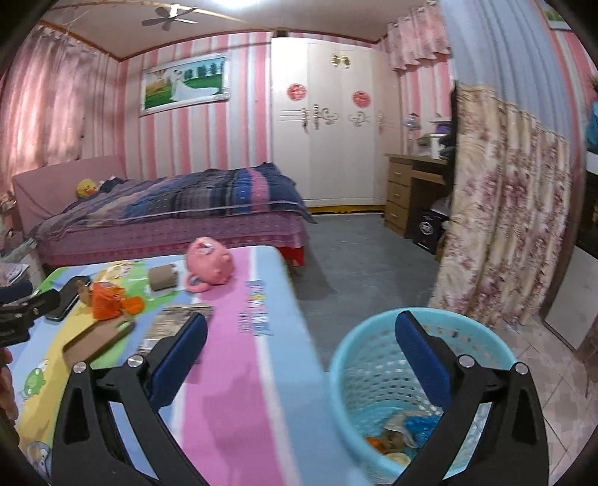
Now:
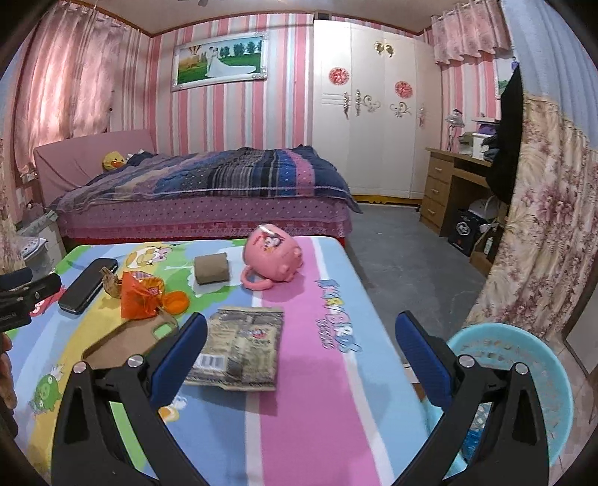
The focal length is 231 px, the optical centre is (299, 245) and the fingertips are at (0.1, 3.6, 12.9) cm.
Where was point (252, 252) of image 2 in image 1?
[192, 261]
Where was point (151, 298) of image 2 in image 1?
[115, 303]
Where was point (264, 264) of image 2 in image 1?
[201, 270]
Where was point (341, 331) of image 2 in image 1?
[258, 319]
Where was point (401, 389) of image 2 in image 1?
[306, 363]
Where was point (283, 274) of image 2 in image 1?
[216, 277]
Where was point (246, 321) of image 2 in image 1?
[183, 314]
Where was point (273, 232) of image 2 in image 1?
[209, 243]
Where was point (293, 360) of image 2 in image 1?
[215, 342]
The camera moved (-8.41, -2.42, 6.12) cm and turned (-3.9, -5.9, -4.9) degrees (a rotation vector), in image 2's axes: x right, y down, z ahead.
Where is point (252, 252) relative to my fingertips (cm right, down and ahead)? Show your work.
Match in image 1: (192, 261)
Lens distortion: too large to triangulate
Estimated depth: about 33.4 cm
Right of the camera = (x - centre x) * depth / focal length = (252 - 299) * 33.4 / 231 = -6.8 cm
Down from the camera = (y - centre y) * depth / focal length = (252 - 245) * 33.4 / 231 = 1.0 cm
From the fingertips = (right, down, depth) - fingertips = (-6.8, 1.0, 33.4) - (0.1, 3.6, 12.9) = (-6.9, -2.6, 20.5) cm
Between the fingers? no
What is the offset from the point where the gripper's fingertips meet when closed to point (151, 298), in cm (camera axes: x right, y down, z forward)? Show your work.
Match in image 1: (115, 303)
Lens distortion: too large to triangulate
Estimated depth: about 26.8 cm
Right of the camera: about -20.7 cm
Down from the camera: about 7.5 cm
From the fingertips = (right, down, depth) - fingertips = (-20.7, 7.5, 26.8) - (0.1, 3.6, 12.9) = (-20.8, 3.9, 13.9) cm
Between the fingers? no
